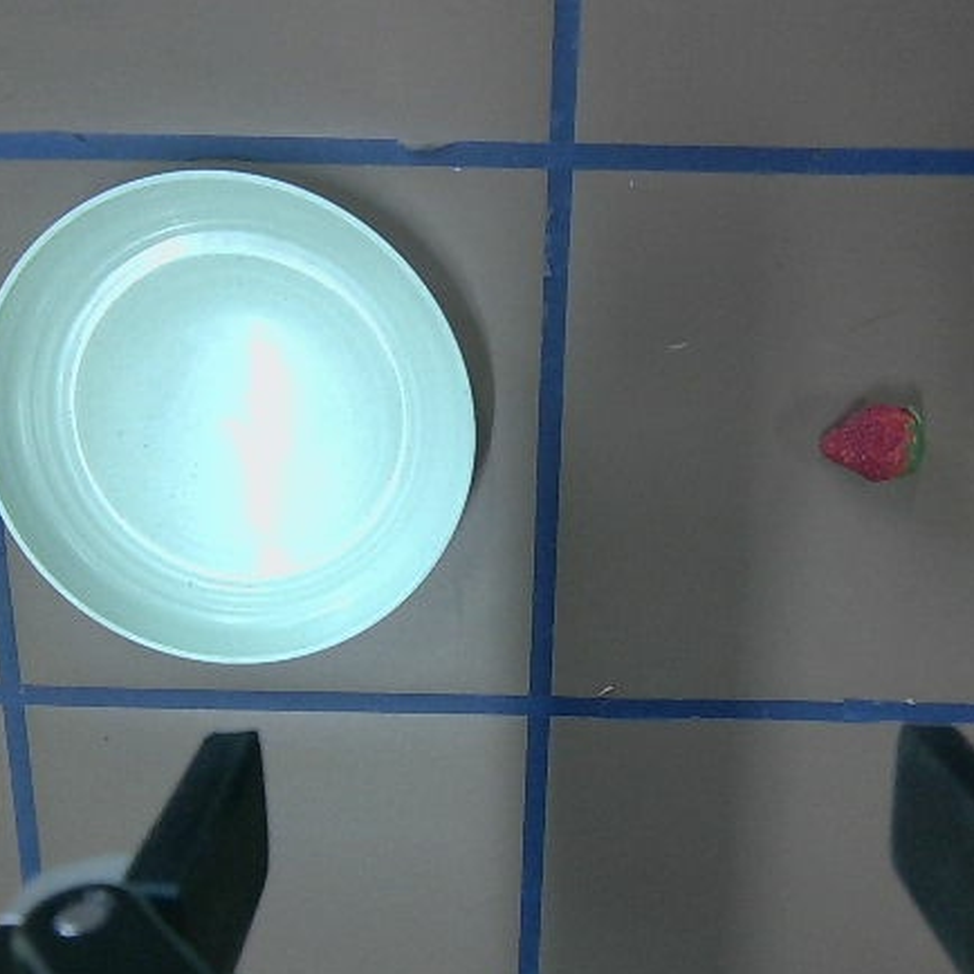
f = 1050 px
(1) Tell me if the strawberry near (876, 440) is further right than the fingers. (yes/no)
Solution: Yes.
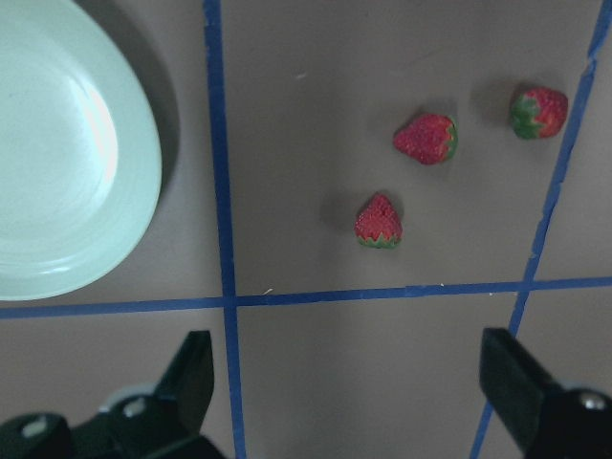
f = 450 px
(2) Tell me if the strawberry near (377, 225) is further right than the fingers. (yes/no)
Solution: Yes.
